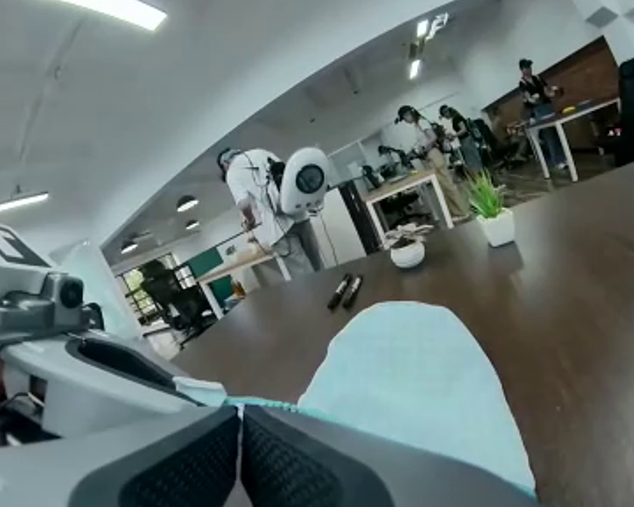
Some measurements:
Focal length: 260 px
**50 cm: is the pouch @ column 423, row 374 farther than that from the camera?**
Nope.

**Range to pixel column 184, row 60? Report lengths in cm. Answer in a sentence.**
I'd estimate 264.6 cm.

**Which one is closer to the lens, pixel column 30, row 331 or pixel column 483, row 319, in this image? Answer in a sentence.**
I'd say pixel column 30, row 331.

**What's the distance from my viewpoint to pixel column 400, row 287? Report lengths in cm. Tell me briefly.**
44.7 cm.

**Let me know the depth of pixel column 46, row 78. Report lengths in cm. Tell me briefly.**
166.4 cm.

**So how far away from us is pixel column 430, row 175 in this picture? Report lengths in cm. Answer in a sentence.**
I'd say 265.8 cm.

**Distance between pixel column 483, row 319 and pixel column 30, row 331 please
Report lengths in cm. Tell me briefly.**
Somewhere around 38.2 cm.

